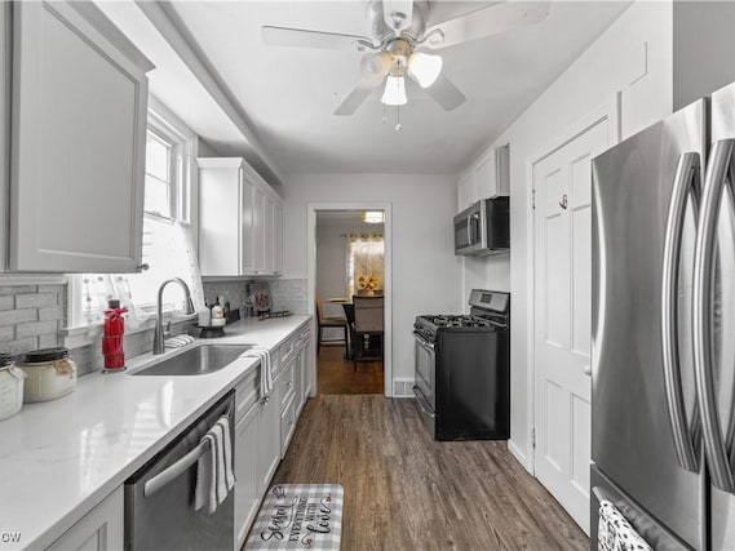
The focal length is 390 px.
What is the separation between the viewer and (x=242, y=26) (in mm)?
1736

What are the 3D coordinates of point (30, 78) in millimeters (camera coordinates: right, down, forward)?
(-826, -484, 931)

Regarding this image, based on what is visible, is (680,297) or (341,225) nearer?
(680,297)

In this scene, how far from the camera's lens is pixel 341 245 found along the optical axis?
7.94 meters

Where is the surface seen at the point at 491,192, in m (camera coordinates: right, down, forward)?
(1.00, -0.67, 3.15)

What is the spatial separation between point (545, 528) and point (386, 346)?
93.4 inches

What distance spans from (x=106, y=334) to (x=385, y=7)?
168 centimetres

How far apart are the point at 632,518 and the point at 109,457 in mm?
1341

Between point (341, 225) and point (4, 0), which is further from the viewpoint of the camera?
point (341, 225)

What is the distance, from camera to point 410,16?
4.33ft

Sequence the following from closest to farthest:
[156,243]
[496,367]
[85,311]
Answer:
[85,311]
[156,243]
[496,367]

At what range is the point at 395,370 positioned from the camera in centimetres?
422

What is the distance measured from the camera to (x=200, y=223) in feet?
9.31

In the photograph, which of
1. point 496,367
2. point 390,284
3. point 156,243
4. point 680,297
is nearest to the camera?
point 680,297

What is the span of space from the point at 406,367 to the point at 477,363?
4.13 feet

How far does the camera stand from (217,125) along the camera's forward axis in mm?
2609

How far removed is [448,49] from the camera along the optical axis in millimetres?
1963

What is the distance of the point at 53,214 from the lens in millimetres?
1025

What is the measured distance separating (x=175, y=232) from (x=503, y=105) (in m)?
2.39

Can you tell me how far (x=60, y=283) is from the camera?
1475mm

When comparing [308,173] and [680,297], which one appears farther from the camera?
[308,173]

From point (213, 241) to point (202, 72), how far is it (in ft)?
3.90

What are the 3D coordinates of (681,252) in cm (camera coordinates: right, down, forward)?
(70, -5, 88)
